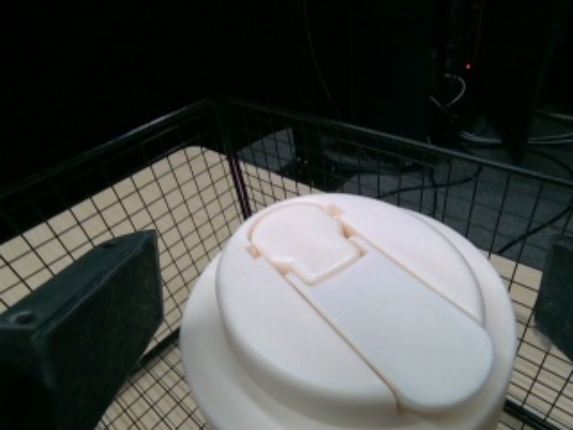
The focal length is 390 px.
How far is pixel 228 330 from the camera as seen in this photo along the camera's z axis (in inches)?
3.42

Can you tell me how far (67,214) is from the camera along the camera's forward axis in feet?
1.596

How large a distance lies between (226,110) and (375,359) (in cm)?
21.7

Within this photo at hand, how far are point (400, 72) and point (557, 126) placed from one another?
1006mm

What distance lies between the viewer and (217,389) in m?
0.084

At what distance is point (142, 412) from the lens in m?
0.266

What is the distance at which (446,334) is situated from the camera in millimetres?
76

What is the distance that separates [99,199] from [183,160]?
11.9 centimetres

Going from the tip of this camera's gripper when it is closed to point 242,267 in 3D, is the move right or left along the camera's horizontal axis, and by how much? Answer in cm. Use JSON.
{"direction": "left", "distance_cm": 2.6}

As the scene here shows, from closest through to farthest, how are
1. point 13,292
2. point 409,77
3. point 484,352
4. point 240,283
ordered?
point 484,352 → point 240,283 → point 13,292 → point 409,77

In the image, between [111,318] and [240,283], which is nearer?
[111,318]

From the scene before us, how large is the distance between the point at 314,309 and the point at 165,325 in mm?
270

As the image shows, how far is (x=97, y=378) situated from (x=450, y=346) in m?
0.064

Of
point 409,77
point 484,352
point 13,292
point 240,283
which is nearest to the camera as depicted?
point 484,352

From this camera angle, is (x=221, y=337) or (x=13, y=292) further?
(x=13, y=292)

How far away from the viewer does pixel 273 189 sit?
0.458 m

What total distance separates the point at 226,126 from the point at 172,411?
194 mm

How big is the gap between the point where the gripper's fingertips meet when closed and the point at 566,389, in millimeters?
229

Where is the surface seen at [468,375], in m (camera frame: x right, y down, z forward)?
(0.033, 0.029, 0.069)

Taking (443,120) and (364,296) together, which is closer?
(364,296)

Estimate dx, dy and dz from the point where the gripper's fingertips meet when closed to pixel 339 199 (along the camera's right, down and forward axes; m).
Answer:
(0.001, -0.011, 0.005)

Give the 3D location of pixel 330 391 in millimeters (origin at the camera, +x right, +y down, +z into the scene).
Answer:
(8, 33, 72)

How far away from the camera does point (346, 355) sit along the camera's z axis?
2.98 inches

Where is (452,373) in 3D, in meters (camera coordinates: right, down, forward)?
(0.030, 0.029, 0.069)

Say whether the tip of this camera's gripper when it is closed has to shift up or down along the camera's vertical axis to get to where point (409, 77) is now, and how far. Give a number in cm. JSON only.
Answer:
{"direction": "up", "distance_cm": 50.9}

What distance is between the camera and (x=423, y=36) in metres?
1.291

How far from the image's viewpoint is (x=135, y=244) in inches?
3.23
